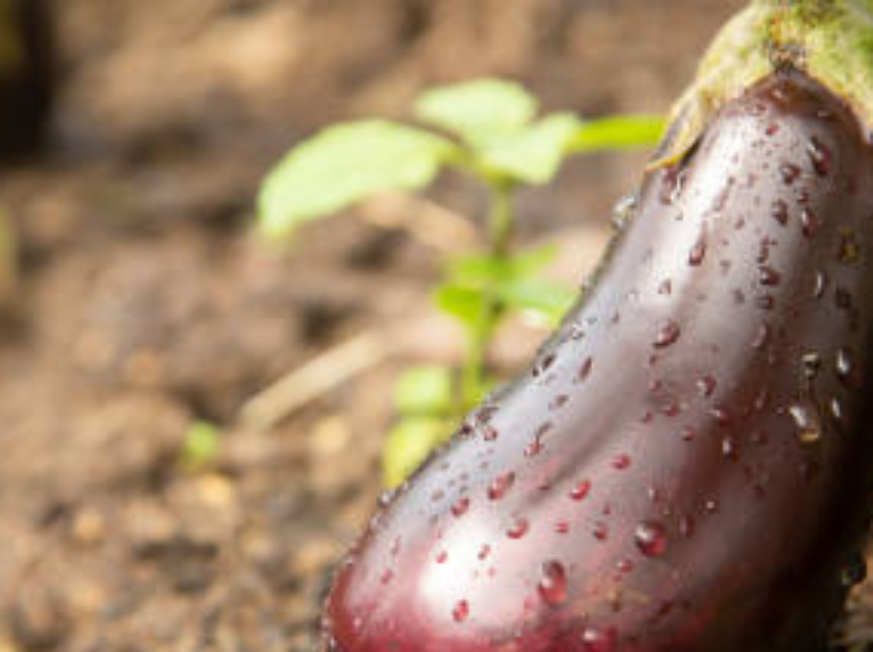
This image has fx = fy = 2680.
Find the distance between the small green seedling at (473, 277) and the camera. Around 586 millimetres
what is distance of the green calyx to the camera Around 489 millimetres
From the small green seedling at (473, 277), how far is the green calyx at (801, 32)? Around 119 millimetres
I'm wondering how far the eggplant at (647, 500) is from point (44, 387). Around 337 millimetres
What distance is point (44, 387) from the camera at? Around 773 millimetres
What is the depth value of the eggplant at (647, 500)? Around 466 millimetres
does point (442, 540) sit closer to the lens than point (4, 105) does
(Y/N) Y
